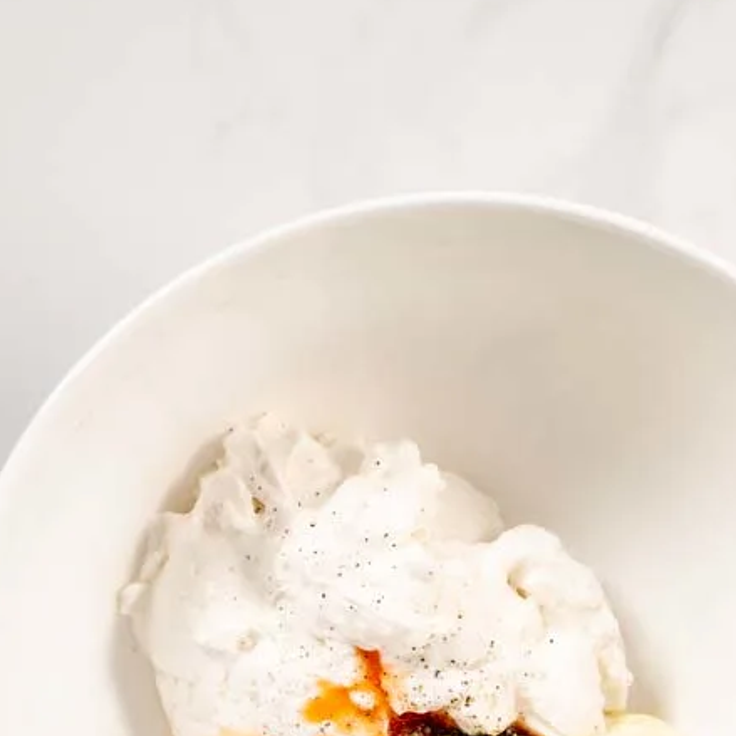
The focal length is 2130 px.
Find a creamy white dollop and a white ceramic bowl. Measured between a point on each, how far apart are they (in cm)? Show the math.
Creamy white dollop: at (359, 619), depth ≈ 46.1 cm
White ceramic bowl: at (699, 590), depth ≈ 50.4 cm
Offset in the image plane ≈ 7.9 cm
Depth offset = 50.4 - 46.1 = 4.3 cm
Total distance = sqrt(offset in the image plane^2 + depth offset^2) = sqrt(7.9^2 + 4.3^2) = 9.0 cm
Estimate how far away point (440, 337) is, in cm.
47.5
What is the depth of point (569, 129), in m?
0.517
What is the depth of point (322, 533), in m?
0.466
